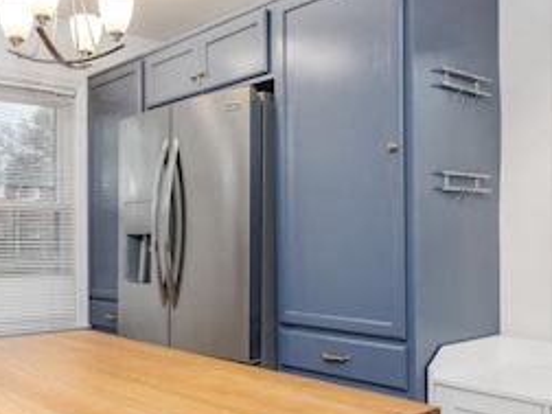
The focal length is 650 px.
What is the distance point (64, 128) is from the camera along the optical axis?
3.82 meters

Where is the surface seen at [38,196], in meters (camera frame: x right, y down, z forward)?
(-1.40, -0.06, 3.66)

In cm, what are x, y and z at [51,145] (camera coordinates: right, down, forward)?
(-135, -36, 375)

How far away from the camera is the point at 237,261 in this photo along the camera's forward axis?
2.68 meters

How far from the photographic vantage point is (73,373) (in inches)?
59.9

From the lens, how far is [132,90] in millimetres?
3527

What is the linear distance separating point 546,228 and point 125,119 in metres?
2.11

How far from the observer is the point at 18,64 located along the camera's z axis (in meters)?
3.58

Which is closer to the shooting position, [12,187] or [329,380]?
[329,380]

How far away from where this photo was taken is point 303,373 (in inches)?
102

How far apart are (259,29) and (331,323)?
1265mm

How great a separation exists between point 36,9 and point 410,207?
1406 millimetres

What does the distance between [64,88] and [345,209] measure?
2.15 metres

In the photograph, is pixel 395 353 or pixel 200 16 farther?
pixel 200 16

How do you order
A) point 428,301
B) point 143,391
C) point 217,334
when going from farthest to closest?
point 217,334 → point 428,301 → point 143,391

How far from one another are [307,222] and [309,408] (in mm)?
1358

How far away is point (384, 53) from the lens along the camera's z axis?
2.34 m

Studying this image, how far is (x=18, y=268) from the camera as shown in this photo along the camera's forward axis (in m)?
3.55

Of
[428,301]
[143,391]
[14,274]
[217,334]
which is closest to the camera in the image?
[143,391]

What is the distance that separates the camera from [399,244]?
2.27 meters

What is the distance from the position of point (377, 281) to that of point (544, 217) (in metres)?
0.71

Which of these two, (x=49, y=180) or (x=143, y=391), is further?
(x=49, y=180)

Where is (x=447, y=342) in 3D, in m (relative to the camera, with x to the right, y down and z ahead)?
(0.59, 0.48, 2.34)
